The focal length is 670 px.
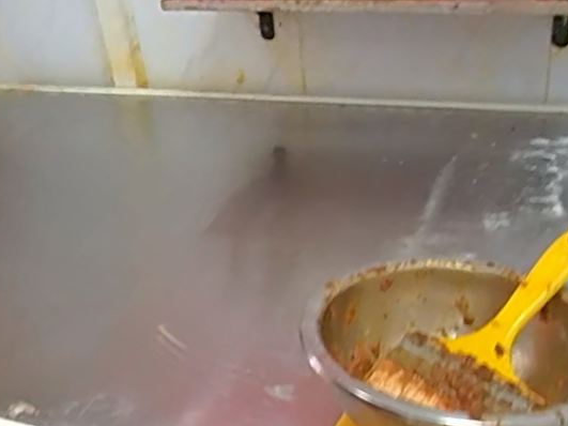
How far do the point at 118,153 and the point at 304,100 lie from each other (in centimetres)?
41.6

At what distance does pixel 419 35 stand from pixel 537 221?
1.561 feet

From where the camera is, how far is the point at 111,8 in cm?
122.1

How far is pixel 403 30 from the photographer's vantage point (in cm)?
105.7

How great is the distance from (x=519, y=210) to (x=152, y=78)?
0.78 meters

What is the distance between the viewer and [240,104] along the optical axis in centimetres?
119.6

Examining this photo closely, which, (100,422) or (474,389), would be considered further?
(100,422)

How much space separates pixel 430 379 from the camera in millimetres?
440

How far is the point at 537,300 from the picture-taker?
448 millimetres

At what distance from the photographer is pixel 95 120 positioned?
133.2cm

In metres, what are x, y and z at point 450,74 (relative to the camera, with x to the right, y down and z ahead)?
(0.267, -0.221, 1.058)

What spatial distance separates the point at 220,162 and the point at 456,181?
58.2 centimetres

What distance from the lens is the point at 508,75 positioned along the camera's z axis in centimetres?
99.9

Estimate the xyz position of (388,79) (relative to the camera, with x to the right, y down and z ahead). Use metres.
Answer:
(0.174, -0.220, 1.102)

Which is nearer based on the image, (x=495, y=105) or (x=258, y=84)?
(x=495, y=105)

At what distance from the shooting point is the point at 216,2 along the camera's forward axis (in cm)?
91.8

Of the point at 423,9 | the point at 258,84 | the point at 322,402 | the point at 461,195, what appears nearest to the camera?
the point at 322,402

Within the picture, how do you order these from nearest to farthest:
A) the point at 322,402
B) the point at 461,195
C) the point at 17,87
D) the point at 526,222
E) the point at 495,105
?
the point at 322,402, the point at 526,222, the point at 461,195, the point at 495,105, the point at 17,87

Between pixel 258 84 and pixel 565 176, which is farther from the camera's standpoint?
pixel 258 84

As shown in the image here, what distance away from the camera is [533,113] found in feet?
3.17

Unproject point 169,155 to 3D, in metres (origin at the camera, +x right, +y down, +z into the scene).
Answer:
(-0.219, -0.109, 1.296)

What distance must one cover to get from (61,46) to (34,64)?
8.1 centimetres

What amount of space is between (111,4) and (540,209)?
863mm
